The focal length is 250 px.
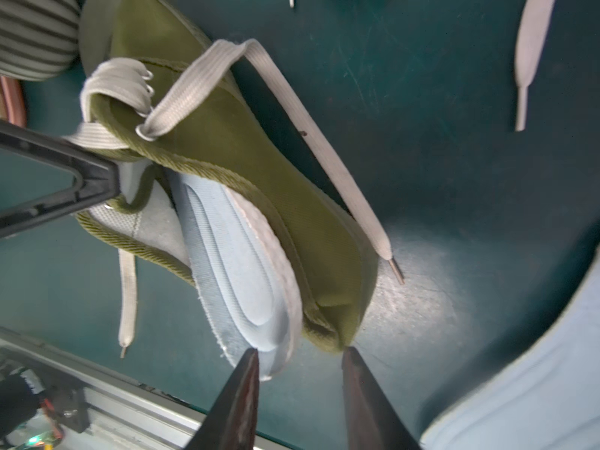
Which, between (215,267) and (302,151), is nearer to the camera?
(215,267)

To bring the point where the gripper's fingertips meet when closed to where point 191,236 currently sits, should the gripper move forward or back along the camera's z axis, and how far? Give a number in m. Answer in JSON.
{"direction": "forward", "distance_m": 0.043}

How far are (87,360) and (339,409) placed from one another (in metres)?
0.33

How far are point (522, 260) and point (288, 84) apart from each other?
0.18 metres

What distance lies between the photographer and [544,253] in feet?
0.48

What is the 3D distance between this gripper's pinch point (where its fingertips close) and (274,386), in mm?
153

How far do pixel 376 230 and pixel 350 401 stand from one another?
0.11m

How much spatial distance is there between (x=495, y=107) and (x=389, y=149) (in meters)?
0.06

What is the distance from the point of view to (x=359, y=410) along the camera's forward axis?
7.2 cm

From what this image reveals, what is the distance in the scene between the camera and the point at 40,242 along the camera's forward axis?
306mm

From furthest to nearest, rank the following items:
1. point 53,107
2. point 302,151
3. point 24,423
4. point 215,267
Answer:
point 24,423 → point 53,107 → point 302,151 → point 215,267

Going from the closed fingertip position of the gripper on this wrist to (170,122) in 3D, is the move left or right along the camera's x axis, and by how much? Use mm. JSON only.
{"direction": "left", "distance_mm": 53}

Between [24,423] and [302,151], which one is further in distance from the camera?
[24,423]

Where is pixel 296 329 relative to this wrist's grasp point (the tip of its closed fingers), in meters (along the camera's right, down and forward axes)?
(0.001, -0.011, 0.005)

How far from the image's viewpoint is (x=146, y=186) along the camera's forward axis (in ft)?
0.44

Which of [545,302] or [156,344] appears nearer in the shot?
[545,302]

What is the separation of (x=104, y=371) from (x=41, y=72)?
31.1 cm

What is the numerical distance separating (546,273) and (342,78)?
0.16 m

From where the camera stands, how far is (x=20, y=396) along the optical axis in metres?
0.32

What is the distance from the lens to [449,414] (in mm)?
168

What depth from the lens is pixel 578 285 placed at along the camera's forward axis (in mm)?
144

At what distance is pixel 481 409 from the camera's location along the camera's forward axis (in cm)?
16.2

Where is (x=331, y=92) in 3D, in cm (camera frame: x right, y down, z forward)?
(2.0, -8.2, 16.7)

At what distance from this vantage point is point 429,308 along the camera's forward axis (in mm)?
170

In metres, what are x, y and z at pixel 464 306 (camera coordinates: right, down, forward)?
(0.104, 0.048, 0.163)

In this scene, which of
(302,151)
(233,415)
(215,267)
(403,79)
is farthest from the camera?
(302,151)

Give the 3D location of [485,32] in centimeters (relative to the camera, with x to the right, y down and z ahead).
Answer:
(10.0, -9.7, 13.7)
